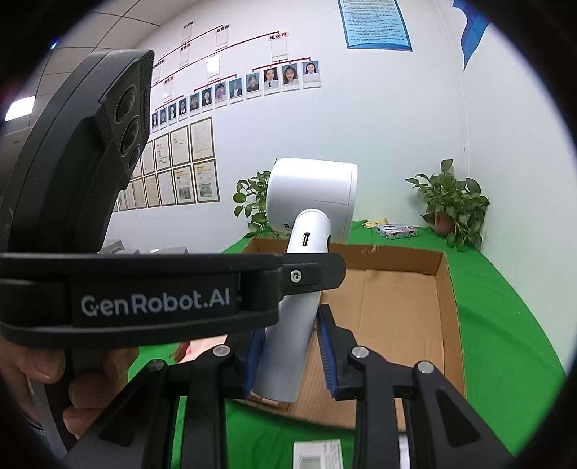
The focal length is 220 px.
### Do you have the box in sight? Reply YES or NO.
YES.

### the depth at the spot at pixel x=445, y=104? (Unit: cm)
78.1 centimetres.

